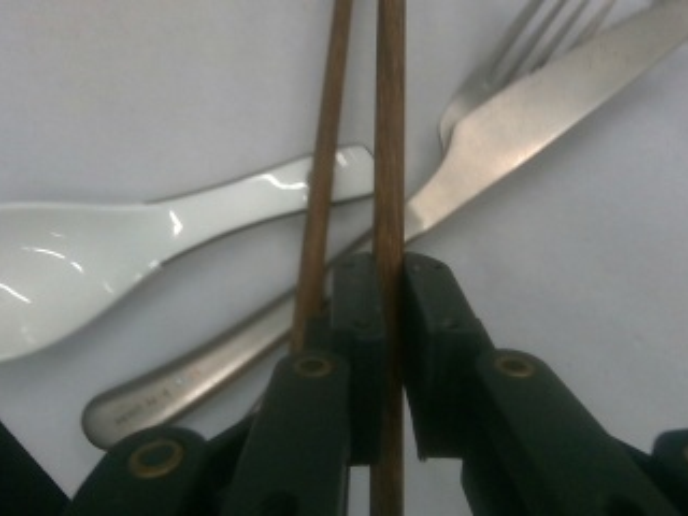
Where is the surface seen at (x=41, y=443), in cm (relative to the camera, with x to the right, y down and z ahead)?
(-9.0, 5.6, 13.8)

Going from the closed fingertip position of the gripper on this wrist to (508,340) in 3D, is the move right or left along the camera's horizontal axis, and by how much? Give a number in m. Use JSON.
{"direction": "right", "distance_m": 0.042}

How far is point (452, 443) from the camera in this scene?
0.253 ft

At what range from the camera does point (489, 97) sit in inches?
5.73

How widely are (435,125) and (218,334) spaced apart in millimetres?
94

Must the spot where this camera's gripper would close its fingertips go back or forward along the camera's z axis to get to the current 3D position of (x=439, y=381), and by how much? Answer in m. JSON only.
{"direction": "back", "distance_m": 0.036}

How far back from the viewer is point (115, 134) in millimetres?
145

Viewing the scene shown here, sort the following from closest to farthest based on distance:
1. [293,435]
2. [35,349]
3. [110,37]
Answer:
[293,435]
[35,349]
[110,37]

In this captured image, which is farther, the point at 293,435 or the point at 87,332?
the point at 87,332

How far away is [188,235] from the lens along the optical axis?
13.3 cm

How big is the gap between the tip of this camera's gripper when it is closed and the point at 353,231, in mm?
37

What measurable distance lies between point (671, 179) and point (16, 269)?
0.199m

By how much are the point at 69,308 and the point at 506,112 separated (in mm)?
135

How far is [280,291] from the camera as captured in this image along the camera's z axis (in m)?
0.143

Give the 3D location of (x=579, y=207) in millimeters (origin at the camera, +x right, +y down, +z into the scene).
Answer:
(75, -16, 147)

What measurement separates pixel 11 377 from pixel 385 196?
0.124 m

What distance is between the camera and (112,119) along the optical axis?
145mm

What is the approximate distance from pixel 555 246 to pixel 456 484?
0.079 m

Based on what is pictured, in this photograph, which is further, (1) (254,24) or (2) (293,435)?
(1) (254,24)

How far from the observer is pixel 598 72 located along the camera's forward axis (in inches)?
5.10

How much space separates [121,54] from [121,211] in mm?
53

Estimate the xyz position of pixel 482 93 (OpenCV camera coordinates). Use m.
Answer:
(0.044, -0.052, 0.146)

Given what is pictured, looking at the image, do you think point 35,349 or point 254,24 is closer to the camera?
point 35,349

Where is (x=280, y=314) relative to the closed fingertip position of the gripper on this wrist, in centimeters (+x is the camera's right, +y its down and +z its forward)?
(-2.8, 0.8, 2.4)

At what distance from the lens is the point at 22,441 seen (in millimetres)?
138

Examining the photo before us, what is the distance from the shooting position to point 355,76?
0.148 metres

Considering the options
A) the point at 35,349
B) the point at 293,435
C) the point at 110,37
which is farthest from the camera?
the point at 110,37
